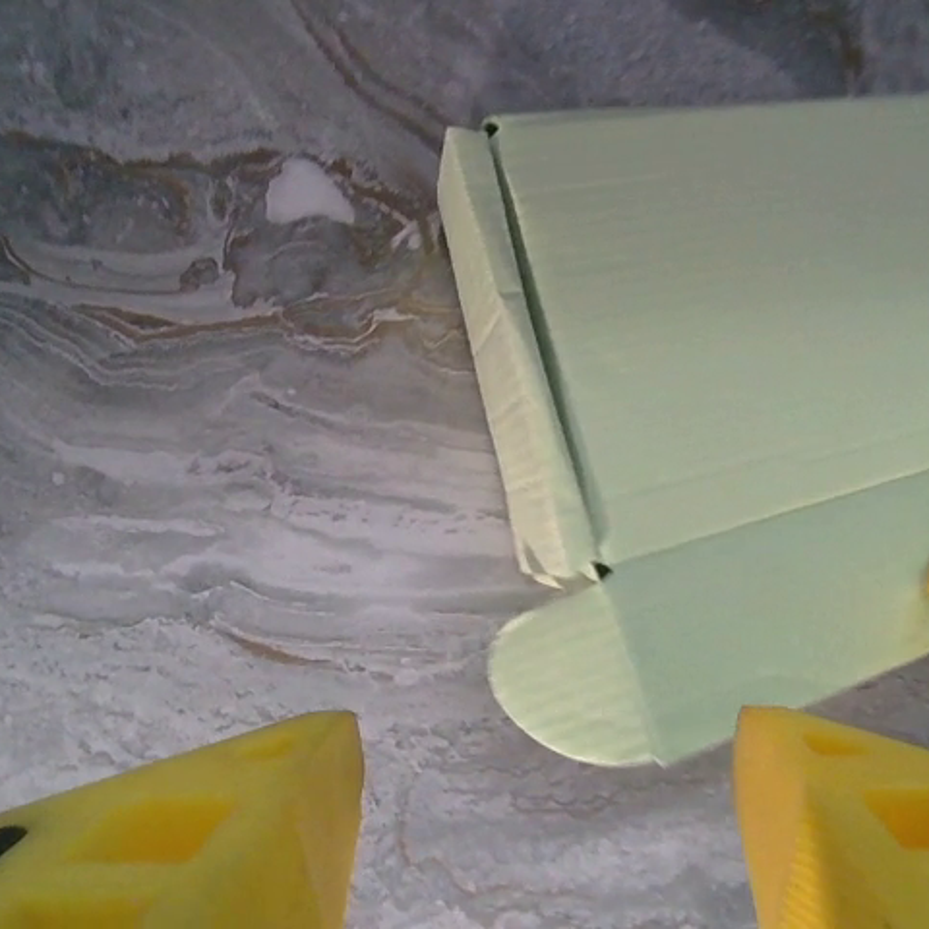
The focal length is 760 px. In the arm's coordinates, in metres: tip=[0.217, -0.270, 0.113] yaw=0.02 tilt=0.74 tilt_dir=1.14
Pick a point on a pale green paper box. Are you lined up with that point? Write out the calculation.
Pale green paper box: pixel (759, 329)
Where the gripper would land if lowered straight down: (395, 688)
Offset right in the image ≈ 0.075 m
Offset up in the image ≈ 0.085 m
Image right, in the arm's axes = (cos(yaw), sin(yaw)) = (cos(0.02), sin(0.02)) = (1.000, 0.020)
Image up, in the arm's axes = (-sin(yaw), cos(yaw)) = (-0.020, 1.000)
Move = offset right * image right + offset up * image up = 0.075 * (1.000, 0.020) + 0.085 * (-0.020, 1.000) = (0.073, 0.087) m
Goal = tip + move = (0.217, -0.270) + (0.073, 0.087) = (0.290, -0.183) m
Distance to move = sqrt(0.073^2 + 0.087^2) = 0.114 m
Lined up (within 0.02 m)? 0.114 >= 0.02, so no
